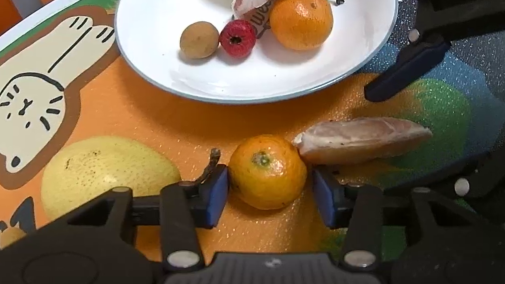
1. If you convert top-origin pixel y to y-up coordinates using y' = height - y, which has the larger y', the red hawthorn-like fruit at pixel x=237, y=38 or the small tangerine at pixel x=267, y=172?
The red hawthorn-like fruit.
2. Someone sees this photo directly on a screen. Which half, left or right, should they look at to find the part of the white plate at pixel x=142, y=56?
Left.
